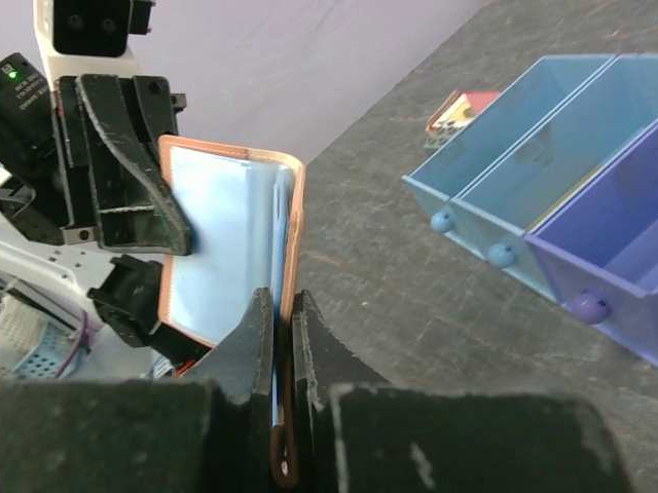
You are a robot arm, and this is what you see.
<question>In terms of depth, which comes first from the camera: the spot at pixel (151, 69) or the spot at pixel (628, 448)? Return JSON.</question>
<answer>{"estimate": "spot at pixel (628, 448)"}</answer>
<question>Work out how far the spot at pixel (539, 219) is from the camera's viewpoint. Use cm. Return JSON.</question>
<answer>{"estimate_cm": 37.6}</answer>
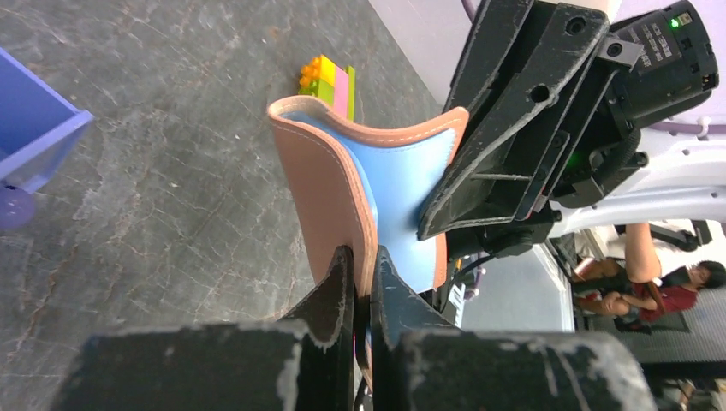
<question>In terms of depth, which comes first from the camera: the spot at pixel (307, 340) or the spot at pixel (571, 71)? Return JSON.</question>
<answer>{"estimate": "spot at pixel (307, 340)"}</answer>
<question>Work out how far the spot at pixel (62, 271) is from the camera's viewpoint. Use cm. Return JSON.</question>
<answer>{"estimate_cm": 19.4}</answer>
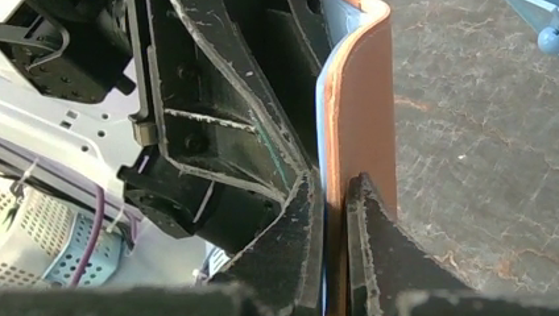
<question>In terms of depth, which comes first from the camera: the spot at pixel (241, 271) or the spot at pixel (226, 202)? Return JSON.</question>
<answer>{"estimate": "spot at pixel (241, 271)"}</answer>
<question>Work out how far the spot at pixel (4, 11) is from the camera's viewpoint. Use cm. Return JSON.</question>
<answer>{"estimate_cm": 37.1}</answer>
